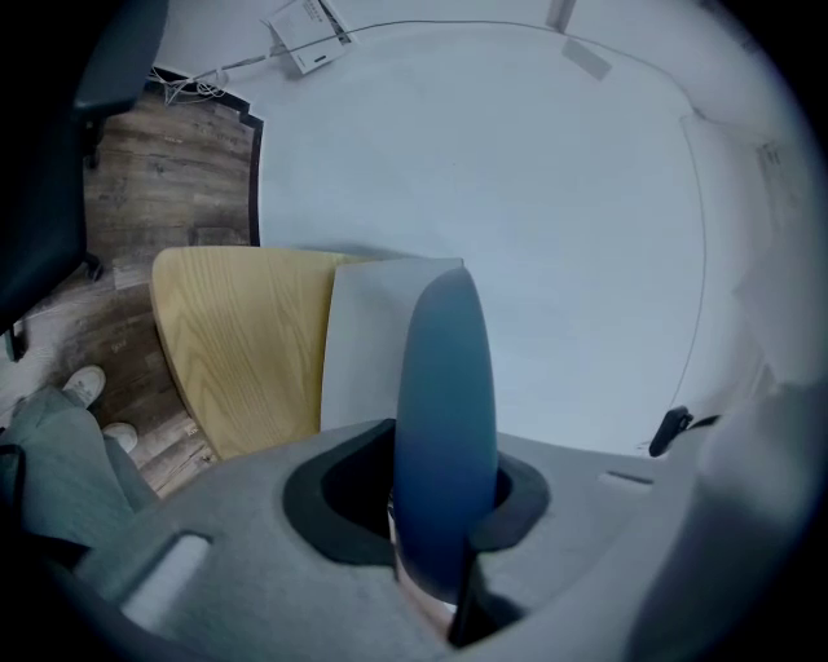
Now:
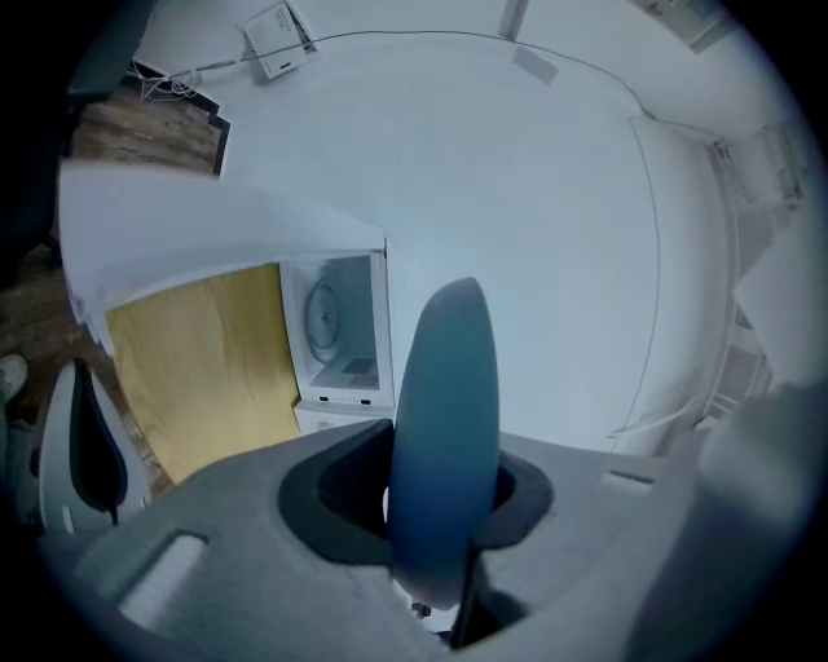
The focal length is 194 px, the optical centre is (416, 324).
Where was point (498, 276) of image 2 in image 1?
[551, 292]
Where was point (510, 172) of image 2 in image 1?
[567, 183]
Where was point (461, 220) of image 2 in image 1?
[517, 233]
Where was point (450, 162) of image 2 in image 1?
[507, 170]
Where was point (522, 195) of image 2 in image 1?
[578, 208]
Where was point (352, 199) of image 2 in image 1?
[405, 207]
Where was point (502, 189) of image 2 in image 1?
[559, 201]
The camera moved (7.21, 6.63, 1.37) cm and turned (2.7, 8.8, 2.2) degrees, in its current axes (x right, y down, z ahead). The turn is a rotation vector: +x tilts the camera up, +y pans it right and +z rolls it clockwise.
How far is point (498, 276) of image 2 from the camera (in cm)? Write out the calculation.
Match in image 1: (551, 292)
Lens distortion: too large to triangulate
Depth ≈ 59.4 cm
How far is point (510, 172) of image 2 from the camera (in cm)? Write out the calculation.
Match in image 1: (567, 183)
Lens distortion: too large to triangulate
Depth ≈ 51.1 cm
